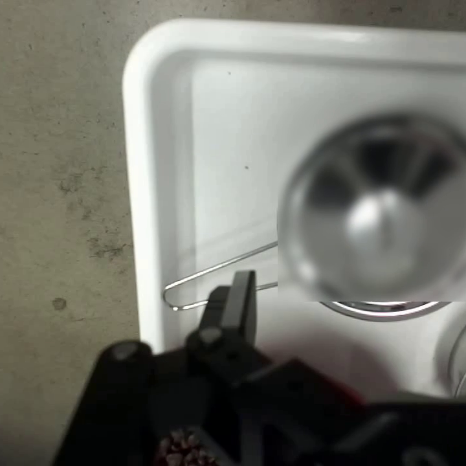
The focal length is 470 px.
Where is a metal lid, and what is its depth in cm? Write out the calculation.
Position in the image: (381, 239)
Endpoints: (377, 113), (377, 301)
Span in the image = 301 - 113 = 188 px
Actual span ~ 9.0 cm
Distance = focal length * actual span / span in the image = 470 * 9.0 / 188 = 22.5 cm
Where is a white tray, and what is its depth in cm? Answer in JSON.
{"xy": [142, 193], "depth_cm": 22.4}
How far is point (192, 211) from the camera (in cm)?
25.2
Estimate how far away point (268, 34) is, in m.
0.20
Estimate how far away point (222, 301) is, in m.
0.14
